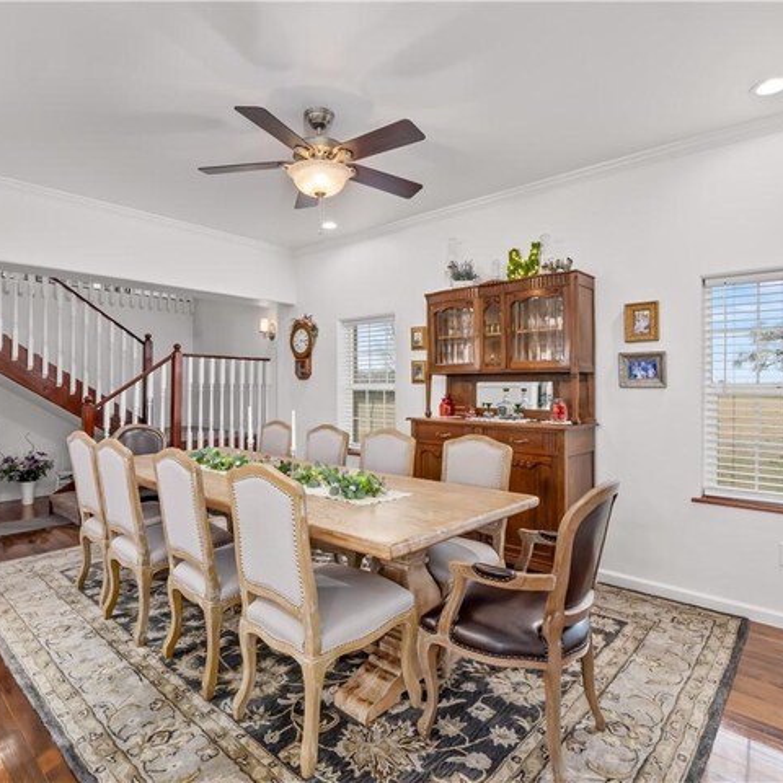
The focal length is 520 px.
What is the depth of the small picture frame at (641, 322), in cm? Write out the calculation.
Endpoints: (641, 301), (641, 342)
True size ≈ 27.3 cm
Size in the image = 342 - 301 = 41 px
Depth = focal length × true size / size in the image = 520 × 27.3 / 41 = 346.2 cm
